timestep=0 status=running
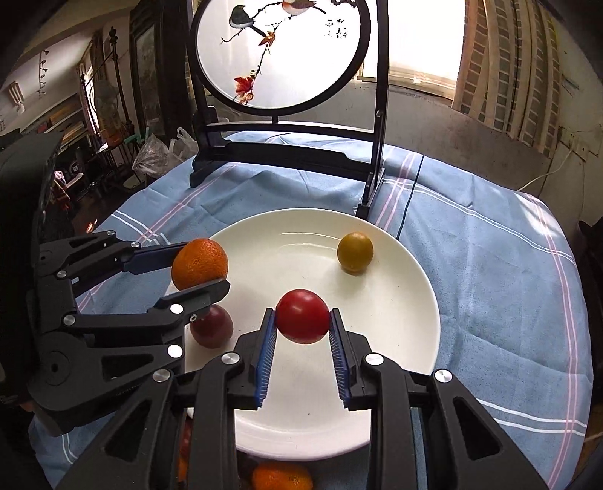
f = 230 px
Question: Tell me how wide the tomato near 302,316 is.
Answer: Approximately 0.028 metres

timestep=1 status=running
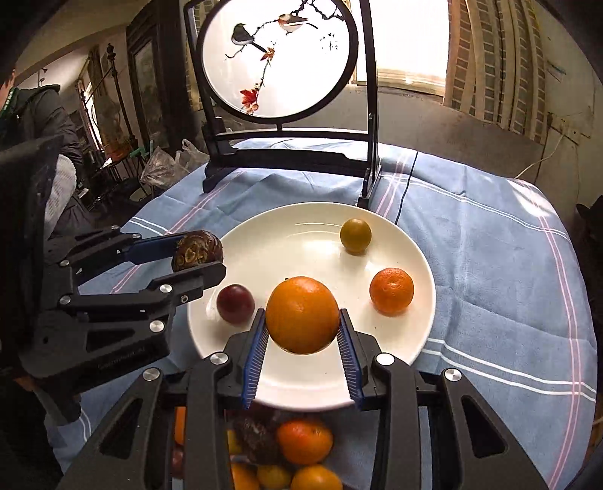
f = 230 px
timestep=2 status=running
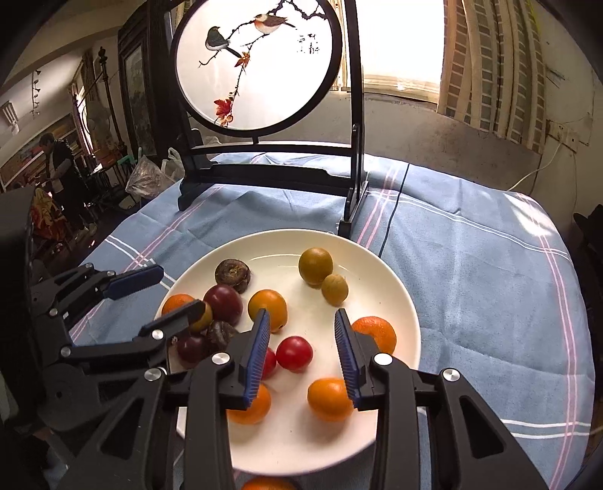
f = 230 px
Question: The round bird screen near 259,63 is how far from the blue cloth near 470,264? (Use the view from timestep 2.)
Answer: Approximately 0.415 metres

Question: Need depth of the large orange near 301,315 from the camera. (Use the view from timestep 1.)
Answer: Approximately 0.102 metres

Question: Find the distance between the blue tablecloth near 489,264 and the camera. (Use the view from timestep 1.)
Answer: Approximately 0.244 metres

